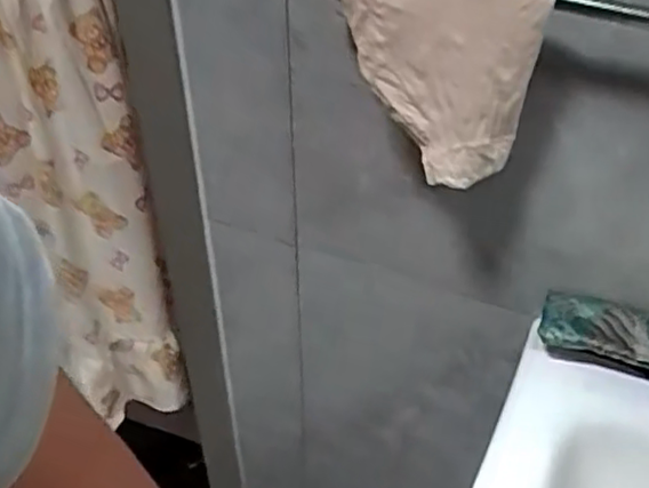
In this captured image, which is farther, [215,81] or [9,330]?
[215,81]

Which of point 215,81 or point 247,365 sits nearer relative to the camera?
point 215,81

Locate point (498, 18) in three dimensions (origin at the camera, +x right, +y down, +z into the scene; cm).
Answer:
(13.1, -16.8, 57.5)

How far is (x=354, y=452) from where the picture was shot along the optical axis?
1.08 meters

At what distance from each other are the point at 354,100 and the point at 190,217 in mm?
332

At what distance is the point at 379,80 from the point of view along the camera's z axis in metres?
0.67

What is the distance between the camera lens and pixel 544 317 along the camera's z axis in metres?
0.77

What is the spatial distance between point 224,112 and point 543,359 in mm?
422

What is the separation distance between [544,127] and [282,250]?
346mm

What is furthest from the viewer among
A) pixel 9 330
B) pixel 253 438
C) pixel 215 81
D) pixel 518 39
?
pixel 253 438

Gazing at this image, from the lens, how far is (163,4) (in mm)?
796

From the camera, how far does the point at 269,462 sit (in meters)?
1.19

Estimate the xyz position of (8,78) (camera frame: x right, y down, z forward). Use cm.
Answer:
(-36.4, -19.0, 97.5)

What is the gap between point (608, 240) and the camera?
73.7cm

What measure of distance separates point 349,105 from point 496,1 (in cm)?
21.7

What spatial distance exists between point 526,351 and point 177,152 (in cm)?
45.9

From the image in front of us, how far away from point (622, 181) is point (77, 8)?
0.65 meters

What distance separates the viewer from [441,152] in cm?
66.1

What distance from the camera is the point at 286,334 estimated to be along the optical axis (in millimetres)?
1005

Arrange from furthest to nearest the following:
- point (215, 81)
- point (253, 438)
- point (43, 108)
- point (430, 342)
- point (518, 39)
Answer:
point (253, 438)
point (43, 108)
point (430, 342)
point (215, 81)
point (518, 39)

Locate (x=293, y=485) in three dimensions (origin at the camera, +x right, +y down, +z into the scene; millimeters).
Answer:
(-50, 381, 1191)

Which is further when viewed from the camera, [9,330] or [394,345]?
[394,345]

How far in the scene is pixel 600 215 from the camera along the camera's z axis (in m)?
0.74
